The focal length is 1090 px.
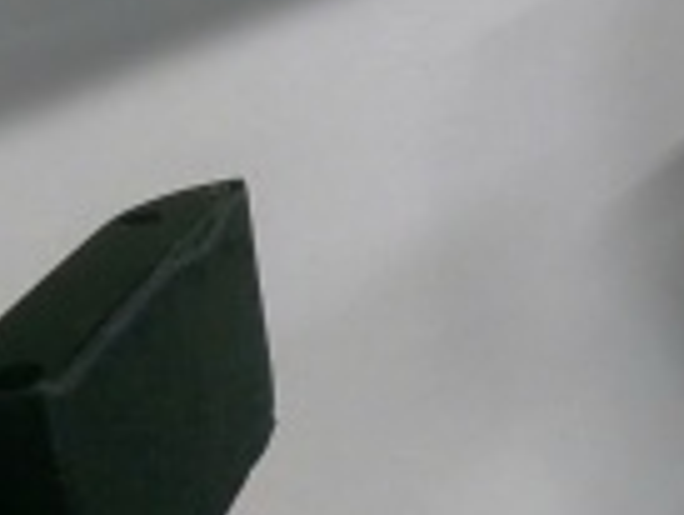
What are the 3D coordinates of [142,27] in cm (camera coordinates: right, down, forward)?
(-4.2, -5.0, 25.1)

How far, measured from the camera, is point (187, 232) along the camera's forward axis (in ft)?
0.319

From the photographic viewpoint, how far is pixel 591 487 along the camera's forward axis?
0.678 ft

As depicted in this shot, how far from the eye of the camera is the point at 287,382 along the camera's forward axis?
213mm

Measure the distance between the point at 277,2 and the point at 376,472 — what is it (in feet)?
0.374

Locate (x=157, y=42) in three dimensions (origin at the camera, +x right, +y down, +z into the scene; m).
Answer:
(-0.038, -0.046, 0.249)

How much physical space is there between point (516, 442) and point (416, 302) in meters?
0.035

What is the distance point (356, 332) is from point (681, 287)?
73 mm

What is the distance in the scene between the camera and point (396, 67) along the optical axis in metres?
0.253

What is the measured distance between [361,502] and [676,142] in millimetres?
116

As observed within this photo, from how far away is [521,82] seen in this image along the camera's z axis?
25.5 centimetres

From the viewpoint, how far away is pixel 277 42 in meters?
0.253

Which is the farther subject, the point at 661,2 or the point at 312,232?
the point at 661,2

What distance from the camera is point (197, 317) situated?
0.096m

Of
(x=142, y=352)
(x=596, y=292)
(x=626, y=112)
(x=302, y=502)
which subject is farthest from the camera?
(x=626, y=112)

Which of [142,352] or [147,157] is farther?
[147,157]

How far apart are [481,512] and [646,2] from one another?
14.4cm

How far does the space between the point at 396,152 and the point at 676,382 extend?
7.9cm

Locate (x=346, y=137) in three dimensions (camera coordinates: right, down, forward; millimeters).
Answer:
(2, -26, 242)

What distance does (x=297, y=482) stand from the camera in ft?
0.668

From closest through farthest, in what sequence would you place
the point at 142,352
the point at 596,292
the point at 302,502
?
the point at 142,352 < the point at 302,502 < the point at 596,292

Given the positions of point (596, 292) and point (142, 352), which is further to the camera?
point (596, 292)

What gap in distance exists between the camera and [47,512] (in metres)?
0.078
